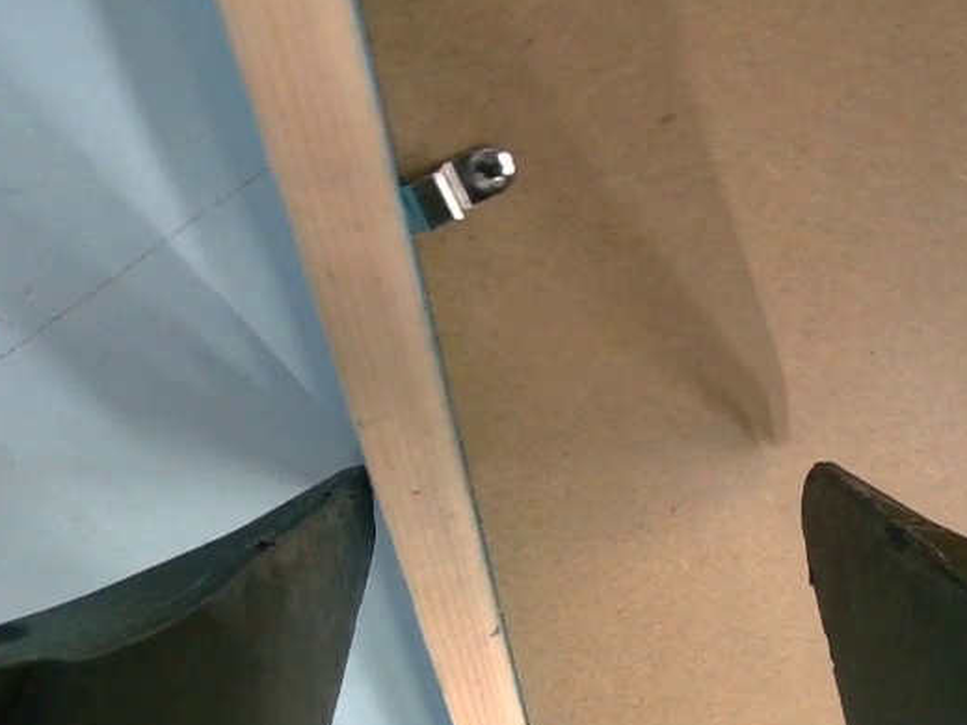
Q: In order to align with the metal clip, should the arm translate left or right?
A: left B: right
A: A
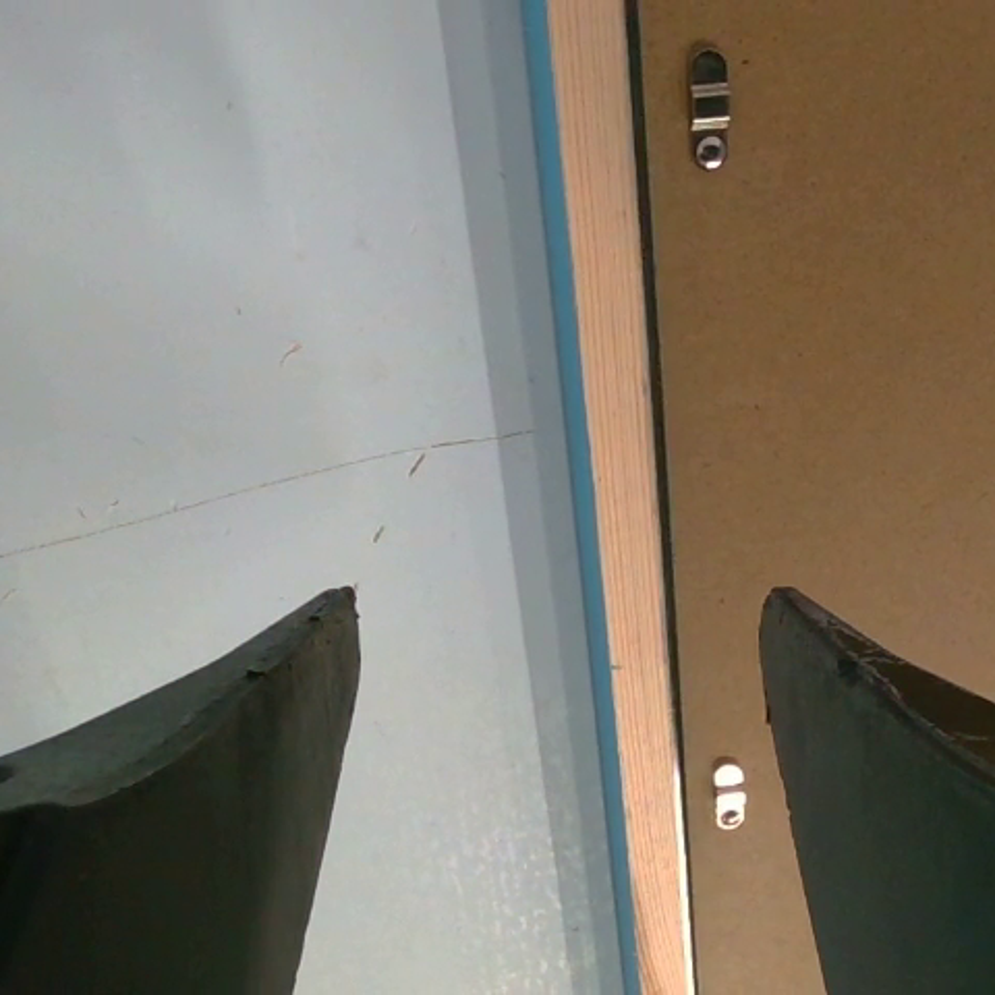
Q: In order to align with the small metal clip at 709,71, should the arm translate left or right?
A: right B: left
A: A
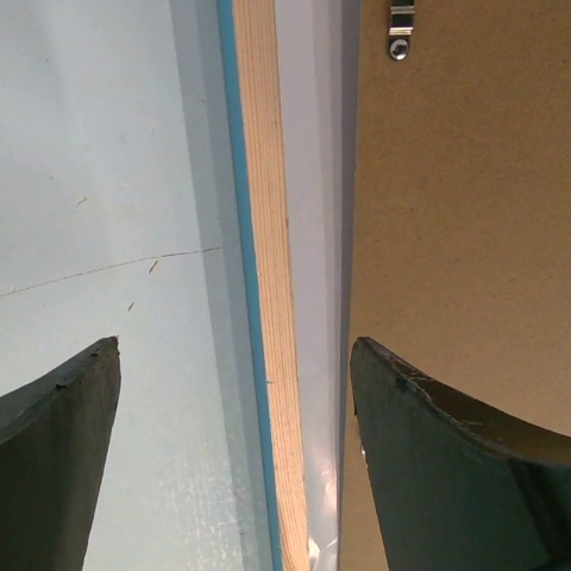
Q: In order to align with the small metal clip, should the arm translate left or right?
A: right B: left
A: A
